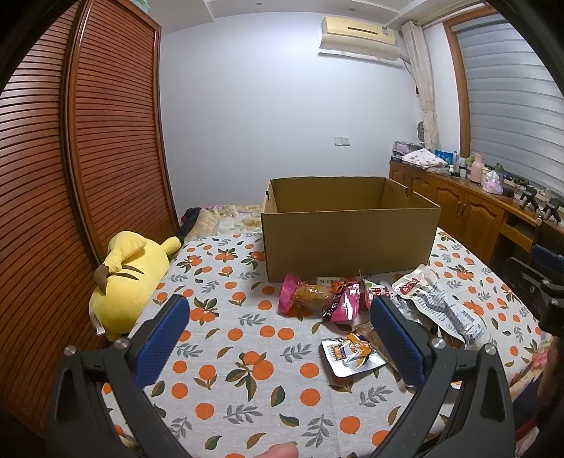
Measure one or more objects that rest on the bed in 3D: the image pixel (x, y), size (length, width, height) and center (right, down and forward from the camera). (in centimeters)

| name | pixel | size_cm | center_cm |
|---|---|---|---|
| white snack packet | [351, 354] | [6.4, 4.8, 1.9] | [8.2, 14.1, 20.5] |
| pink snack bag | [346, 309] | [6.5, 3.8, 3.1] | [8.9, 10.5, 27.0] |
| pink snack bag | [316, 298] | [8.1, 4.7, 3.4] | [4.0, 9.8, 28.7] |

